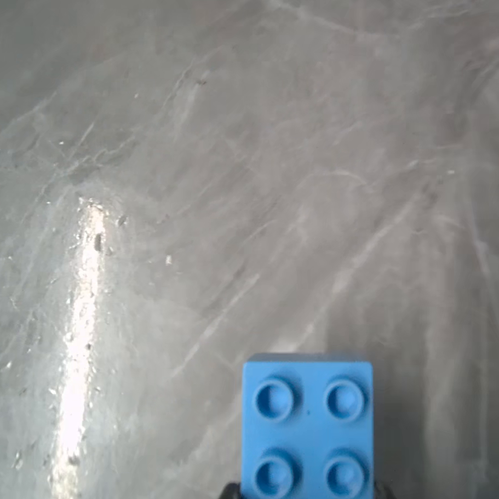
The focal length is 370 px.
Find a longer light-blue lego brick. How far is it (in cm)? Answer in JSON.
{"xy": [305, 396], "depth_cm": 8.5}
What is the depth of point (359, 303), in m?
0.163
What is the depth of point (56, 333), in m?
0.149
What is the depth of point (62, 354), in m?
0.148
